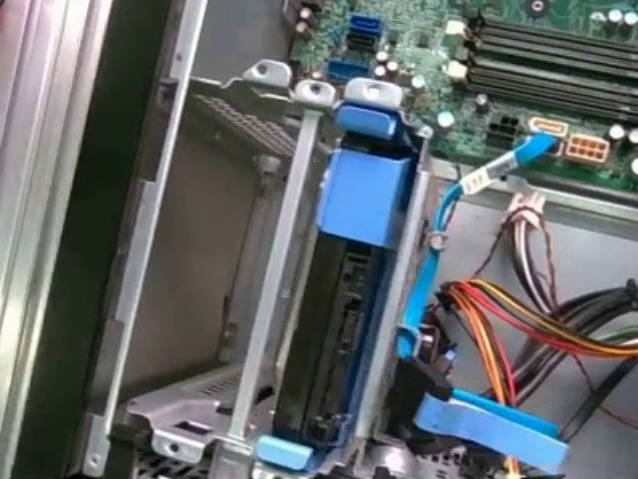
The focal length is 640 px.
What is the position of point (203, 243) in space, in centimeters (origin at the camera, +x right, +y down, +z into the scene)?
(-5.4, 0.2, 30.0)

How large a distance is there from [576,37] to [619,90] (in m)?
0.034

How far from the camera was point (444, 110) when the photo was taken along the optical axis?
12.98 inches

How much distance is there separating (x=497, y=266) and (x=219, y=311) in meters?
0.148

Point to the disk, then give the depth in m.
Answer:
(335,322), 0.199 m

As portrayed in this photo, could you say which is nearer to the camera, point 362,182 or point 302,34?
point 362,182

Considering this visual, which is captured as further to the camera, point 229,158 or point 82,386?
point 229,158

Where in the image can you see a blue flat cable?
(487,434)

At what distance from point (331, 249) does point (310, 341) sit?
30mm

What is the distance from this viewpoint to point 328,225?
0.196 m

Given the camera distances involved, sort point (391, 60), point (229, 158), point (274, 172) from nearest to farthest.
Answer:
1. point (229, 158)
2. point (391, 60)
3. point (274, 172)

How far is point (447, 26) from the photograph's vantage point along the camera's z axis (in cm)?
32.3

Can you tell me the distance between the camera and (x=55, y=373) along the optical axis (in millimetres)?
195

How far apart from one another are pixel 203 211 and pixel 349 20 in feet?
0.439

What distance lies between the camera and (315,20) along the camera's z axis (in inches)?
13.66

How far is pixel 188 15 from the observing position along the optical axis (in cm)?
20.0

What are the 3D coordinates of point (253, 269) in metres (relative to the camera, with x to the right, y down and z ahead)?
(-0.037, 0.017, 0.360)

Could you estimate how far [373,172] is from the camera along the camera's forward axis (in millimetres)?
194

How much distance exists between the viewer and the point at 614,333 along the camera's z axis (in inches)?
11.92
